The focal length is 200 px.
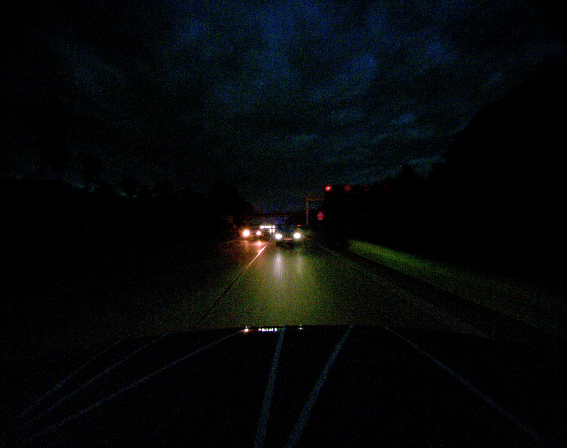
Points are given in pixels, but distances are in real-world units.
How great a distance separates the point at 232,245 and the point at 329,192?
2703 centimetres

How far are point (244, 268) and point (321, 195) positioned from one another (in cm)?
3536

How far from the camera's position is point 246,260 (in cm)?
957

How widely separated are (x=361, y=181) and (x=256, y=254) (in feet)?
114

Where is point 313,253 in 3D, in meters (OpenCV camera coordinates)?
(1.56, 1.47, 10.83)

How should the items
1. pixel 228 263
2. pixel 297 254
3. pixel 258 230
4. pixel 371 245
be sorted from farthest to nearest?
pixel 258 230 → pixel 297 254 → pixel 228 263 → pixel 371 245

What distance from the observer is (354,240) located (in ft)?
33.3

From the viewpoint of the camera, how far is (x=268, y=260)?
9.28 m

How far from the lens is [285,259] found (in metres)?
9.32

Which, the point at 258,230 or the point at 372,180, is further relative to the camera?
the point at 372,180

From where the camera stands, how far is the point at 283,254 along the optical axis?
10.9m

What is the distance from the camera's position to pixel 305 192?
40780mm

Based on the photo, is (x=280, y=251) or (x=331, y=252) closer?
(x=331, y=252)

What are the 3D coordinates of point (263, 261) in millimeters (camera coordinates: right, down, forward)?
(-949, 1621, 9169)

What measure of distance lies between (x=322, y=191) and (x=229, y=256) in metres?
32.1

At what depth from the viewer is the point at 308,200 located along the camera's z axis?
40.0 metres

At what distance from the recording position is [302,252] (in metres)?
11.2

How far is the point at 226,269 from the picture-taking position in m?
7.74

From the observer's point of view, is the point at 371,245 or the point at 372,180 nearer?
the point at 371,245

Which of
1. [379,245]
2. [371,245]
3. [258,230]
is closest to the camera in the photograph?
[379,245]

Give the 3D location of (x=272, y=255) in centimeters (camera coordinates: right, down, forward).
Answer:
(-66, 157, 1071)

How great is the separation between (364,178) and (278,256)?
34.3 m

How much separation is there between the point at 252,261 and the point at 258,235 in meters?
13.5
